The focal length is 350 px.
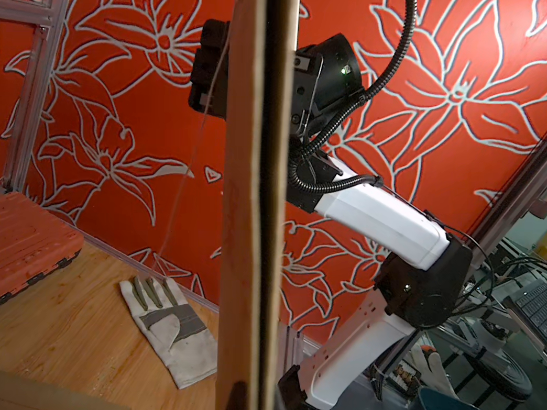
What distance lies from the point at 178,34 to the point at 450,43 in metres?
0.535

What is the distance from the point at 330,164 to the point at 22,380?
52.8 cm

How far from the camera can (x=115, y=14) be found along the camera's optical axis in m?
0.717

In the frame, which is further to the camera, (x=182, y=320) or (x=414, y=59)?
(x=182, y=320)

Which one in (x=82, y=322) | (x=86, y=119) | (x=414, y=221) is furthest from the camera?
(x=86, y=119)

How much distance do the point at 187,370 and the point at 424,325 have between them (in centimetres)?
42.5

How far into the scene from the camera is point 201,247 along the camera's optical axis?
34.62 inches

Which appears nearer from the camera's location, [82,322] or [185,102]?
[82,322]

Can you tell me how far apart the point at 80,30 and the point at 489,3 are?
81.1 cm

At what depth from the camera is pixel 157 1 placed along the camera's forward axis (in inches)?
27.65

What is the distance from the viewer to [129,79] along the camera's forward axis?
0.760 metres

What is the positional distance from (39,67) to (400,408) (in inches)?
44.14

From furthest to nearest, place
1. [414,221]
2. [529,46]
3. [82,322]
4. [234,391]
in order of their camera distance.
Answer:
[529,46] → [82,322] → [414,221] → [234,391]

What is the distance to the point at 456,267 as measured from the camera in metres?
0.455

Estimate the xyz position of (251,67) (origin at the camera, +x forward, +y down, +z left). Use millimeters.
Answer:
(73, -27, 5)

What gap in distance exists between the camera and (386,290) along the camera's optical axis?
1.648 feet

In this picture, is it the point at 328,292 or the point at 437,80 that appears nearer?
the point at 437,80

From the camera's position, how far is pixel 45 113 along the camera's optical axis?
802 millimetres

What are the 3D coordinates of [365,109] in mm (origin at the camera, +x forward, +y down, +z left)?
(732, -184, -188)

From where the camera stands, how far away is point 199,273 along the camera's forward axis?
90.4 centimetres

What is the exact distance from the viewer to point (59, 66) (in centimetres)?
76.3

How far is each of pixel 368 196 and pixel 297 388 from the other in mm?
335

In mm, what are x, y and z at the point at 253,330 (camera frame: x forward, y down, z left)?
(76, 25, 4)
